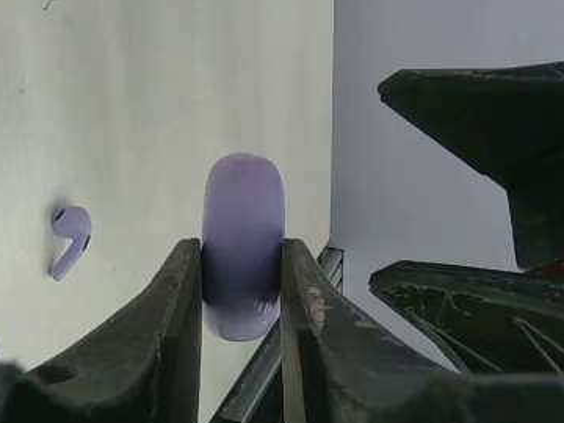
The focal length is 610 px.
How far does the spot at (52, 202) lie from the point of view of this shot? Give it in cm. 26.0 cm
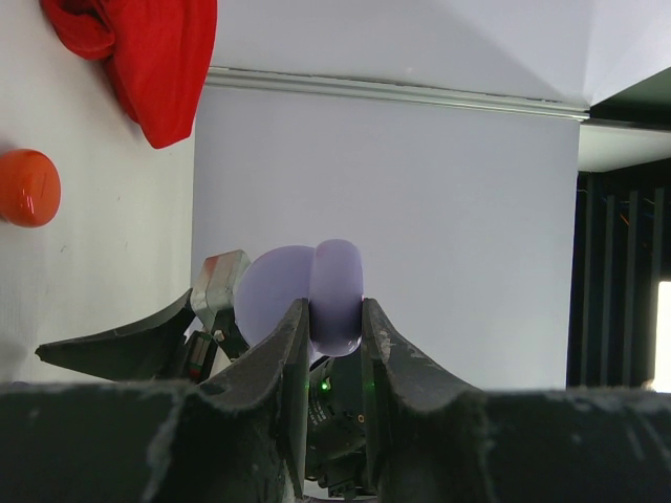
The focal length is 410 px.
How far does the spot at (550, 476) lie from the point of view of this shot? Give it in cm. 3.0 cm
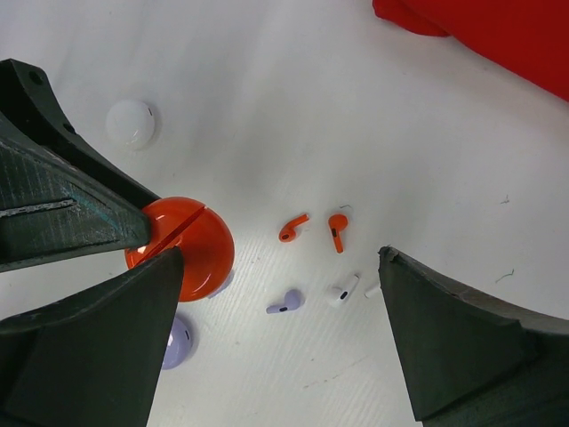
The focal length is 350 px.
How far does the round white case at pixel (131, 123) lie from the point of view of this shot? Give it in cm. 33.1 cm
